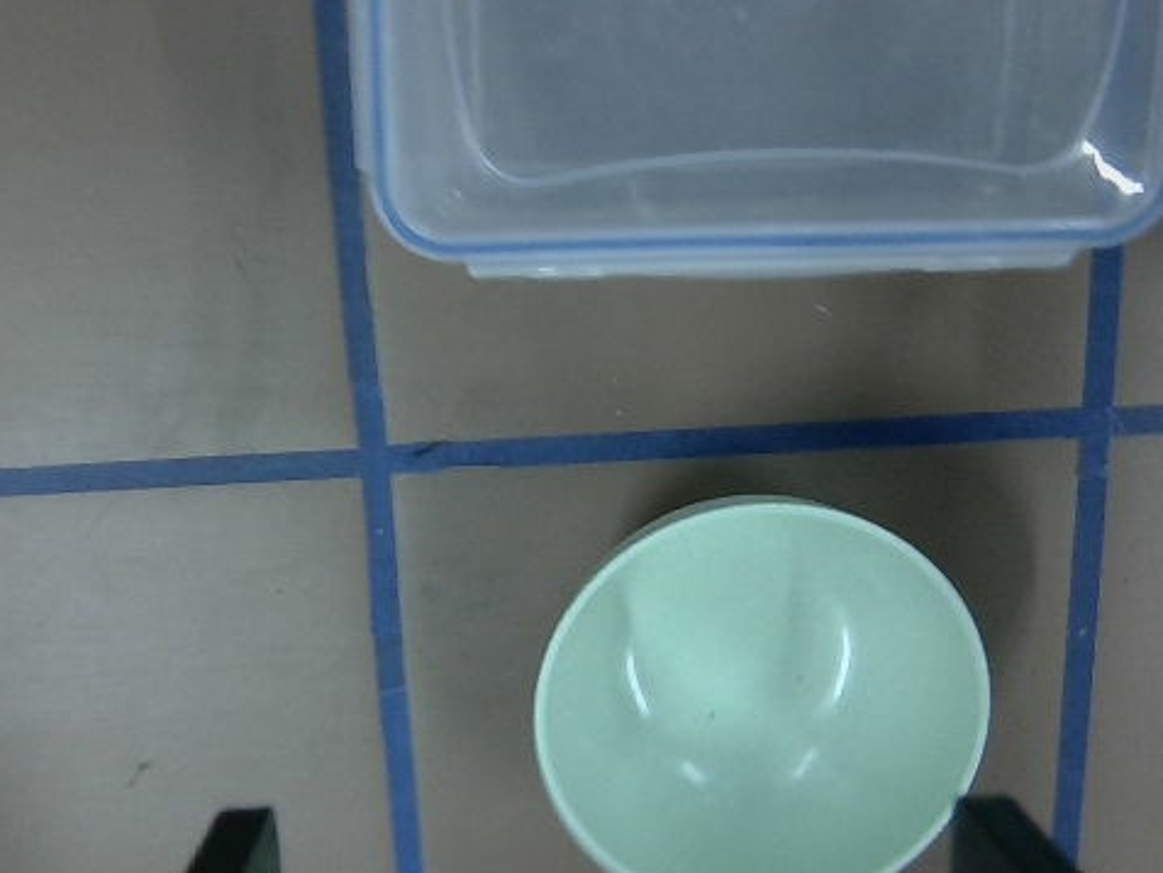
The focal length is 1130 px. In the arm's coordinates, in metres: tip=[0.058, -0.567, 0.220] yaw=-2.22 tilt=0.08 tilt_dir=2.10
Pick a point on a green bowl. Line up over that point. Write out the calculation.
Green bowl: pixel (766, 684)
Where the gripper would land: (579, 473)
Offset right in the picture ≈ 0.064 m
Offset up in the picture ≈ -0.077 m
Picture right, in the arm's axes = (cos(yaw), sin(yaw)) = (cos(-2.22), sin(-2.22)) = (-0.605, -0.797)
Picture up, in the arm's axes = (-sin(yaw), cos(yaw)) = (0.797, -0.605)
Move = offset right × picture right + offset up × picture up = 0.064 × (-0.605, -0.797) + (-0.077) × (0.797, -0.605) = (-0.100, -0.004) m
Goal = tip + move = (0.058, -0.567) + (-0.100, -0.004) = (-0.042, -0.571) m
Distance to move = √((-0.100)² + (-0.004)²) = 0.100 m
Already lined up (within 0.02 m)? 0.100 ≥ 0.02, so no
